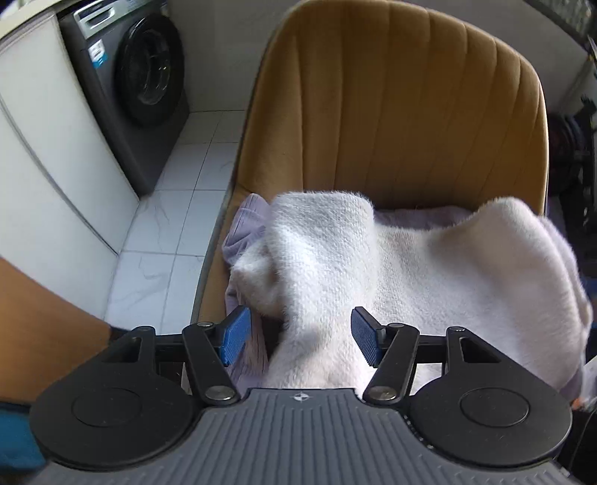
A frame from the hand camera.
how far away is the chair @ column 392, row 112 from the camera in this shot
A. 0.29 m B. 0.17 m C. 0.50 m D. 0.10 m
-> A
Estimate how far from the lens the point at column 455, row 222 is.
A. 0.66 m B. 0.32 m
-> B
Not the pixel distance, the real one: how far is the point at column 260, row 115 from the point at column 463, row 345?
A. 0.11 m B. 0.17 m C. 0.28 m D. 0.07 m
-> C
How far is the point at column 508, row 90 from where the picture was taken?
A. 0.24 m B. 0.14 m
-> A
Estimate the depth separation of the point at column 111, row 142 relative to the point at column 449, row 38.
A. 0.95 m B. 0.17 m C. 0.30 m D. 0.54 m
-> D
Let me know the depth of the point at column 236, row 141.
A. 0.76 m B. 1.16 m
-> B
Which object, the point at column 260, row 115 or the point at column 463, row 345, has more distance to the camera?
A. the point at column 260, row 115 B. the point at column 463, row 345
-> A
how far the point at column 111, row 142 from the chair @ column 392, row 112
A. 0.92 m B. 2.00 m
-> A
